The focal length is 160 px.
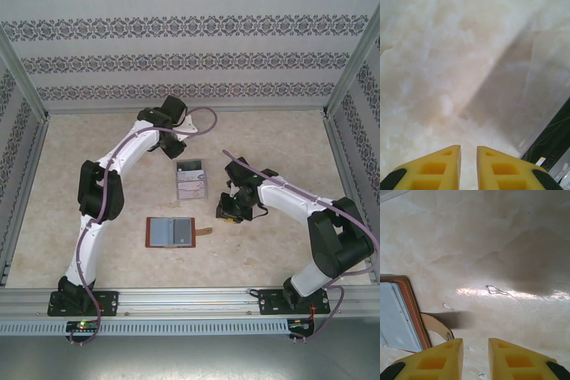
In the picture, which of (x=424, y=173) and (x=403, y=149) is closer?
(x=424, y=173)

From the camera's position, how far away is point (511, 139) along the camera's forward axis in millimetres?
178

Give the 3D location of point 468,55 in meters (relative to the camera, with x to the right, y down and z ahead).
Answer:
(-0.007, -0.044, 0.176)

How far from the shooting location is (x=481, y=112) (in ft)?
0.590

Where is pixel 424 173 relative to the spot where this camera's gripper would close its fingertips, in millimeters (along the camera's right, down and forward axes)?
(-19, 0, -25)

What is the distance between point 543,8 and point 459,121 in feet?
0.495

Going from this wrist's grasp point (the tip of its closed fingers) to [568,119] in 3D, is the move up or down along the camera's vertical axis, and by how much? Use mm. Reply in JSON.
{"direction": "up", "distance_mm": 18}

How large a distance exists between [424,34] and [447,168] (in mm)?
160

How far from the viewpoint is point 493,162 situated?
0.230 feet

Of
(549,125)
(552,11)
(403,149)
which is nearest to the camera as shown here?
(549,125)

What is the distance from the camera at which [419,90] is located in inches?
7.35

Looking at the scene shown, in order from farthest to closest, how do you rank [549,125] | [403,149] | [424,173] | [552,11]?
1. [403,149]
2. [552,11]
3. [549,125]
4. [424,173]

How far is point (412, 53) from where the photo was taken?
0.184 m

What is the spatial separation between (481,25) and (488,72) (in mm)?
52

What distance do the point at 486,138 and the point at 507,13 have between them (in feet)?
0.457

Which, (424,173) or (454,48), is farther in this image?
(454,48)

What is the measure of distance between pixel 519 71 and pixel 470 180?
0.142 m

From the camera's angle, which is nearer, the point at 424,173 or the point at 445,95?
the point at 424,173

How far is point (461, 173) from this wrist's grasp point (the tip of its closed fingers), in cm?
11.5

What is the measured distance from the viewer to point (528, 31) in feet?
0.544

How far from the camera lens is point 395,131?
7.71 inches

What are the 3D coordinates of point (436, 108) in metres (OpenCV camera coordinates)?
(-0.046, 0.017, 0.186)

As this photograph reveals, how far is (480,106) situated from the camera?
179 millimetres

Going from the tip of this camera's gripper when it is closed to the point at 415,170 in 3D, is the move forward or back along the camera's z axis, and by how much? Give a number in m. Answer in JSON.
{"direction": "back", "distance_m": 0.032}

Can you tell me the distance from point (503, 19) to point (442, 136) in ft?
0.492

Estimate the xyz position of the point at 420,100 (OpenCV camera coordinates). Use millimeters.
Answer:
(-67, 7, 188)

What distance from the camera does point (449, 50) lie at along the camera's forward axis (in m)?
0.178
